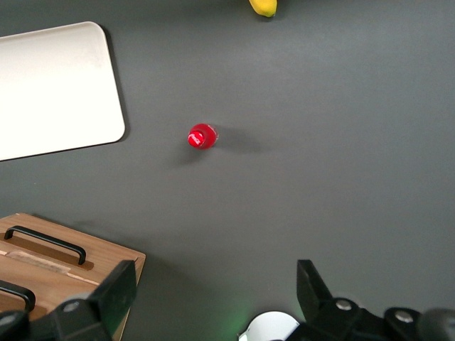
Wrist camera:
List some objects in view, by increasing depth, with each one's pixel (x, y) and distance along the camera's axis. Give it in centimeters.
wooden drawer box: [54, 274], 52.3 cm
red bottle: [202, 136], 53.1 cm
white tray: [58, 90], 63.4 cm

